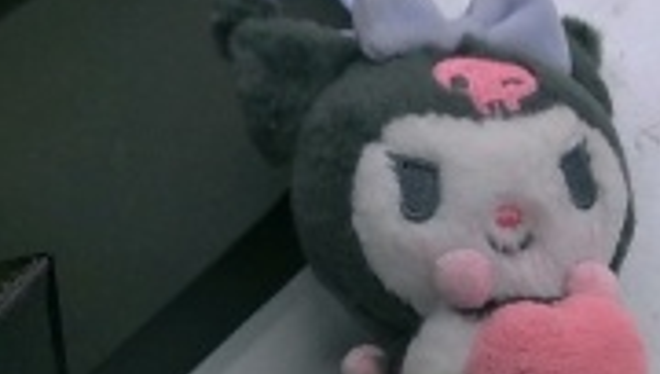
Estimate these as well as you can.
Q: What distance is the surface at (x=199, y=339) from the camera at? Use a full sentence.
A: From where the picture was taken, the surface at (x=199, y=339) is about 17.5 cm away.
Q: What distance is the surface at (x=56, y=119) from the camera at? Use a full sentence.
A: From where the picture was taken, the surface at (x=56, y=119) is about 22.5 cm away.
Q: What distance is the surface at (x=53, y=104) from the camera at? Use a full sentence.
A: From where the picture was taken, the surface at (x=53, y=104) is about 22.8 cm away.
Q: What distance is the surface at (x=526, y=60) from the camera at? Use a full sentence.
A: From where the picture was taken, the surface at (x=526, y=60) is about 15.4 cm away.
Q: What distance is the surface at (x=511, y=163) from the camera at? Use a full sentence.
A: From where the picture was taken, the surface at (x=511, y=163) is about 13.4 cm away.
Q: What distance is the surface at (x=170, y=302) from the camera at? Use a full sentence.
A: From where the picture was taken, the surface at (x=170, y=302) is about 15.9 cm away.
